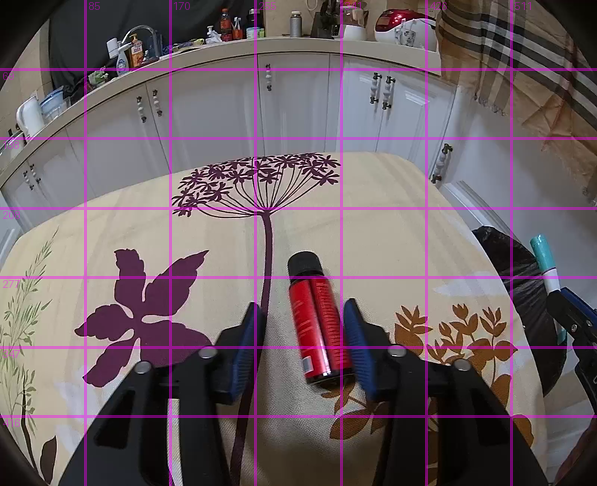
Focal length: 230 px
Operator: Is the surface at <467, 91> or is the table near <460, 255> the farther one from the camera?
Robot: the surface at <467, 91>
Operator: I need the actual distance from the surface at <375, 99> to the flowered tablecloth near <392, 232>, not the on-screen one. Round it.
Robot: 27in
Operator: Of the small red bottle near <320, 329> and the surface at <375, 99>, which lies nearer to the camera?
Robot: the small red bottle near <320, 329>
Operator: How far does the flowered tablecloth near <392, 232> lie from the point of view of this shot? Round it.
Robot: 7in
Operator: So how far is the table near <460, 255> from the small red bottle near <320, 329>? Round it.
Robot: 5in
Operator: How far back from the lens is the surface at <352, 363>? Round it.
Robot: 4in
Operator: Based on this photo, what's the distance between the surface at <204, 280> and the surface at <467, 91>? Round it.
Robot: 23in
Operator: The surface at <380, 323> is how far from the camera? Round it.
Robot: 5in
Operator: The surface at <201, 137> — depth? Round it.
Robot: 32in
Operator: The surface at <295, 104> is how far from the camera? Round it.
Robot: 32in
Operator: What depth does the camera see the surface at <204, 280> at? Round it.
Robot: 6in
